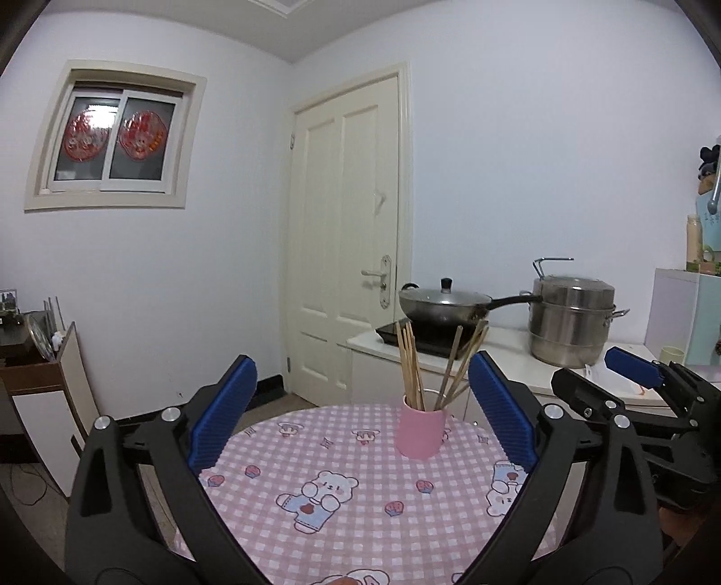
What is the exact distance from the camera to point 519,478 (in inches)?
12.33

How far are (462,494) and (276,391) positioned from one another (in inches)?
71.37

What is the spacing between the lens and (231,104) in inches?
55.67

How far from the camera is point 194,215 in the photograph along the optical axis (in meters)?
1.363

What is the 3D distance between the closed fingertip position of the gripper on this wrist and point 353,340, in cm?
74.2

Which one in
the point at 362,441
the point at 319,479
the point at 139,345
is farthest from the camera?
the point at 139,345

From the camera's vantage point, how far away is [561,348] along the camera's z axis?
592 mm

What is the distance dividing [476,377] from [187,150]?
1750 mm

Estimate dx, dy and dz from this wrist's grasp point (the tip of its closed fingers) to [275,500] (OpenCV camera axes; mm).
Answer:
(-126, 288, 161)

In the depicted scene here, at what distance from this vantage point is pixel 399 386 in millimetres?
738

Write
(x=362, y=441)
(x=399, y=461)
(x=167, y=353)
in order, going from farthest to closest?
(x=167, y=353), (x=362, y=441), (x=399, y=461)

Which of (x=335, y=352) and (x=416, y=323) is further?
(x=335, y=352)

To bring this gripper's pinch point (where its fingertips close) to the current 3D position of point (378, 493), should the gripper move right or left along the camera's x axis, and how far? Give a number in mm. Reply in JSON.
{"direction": "right", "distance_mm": 24}

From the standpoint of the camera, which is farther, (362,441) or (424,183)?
(424,183)

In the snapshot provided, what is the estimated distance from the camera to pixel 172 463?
0.048 metres

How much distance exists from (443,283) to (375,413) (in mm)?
504

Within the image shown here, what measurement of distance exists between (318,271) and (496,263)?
993 millimetres

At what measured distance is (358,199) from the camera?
1409 millimetres

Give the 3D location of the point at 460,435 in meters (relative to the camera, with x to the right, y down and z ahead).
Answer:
(0.193, 0.314, 0.464)

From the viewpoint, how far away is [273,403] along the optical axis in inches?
67.45

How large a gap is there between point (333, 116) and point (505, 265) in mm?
1280

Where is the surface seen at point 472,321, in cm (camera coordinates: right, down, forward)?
(32.6, 13.1, 77.9)

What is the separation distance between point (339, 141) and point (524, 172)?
1.024 metres

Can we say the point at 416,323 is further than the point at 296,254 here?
No

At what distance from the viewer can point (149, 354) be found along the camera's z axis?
1173 mm

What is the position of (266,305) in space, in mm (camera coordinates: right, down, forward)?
(-650, 188, 1812)

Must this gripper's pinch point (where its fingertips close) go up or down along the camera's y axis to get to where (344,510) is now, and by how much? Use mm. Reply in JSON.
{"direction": "down", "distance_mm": 292}
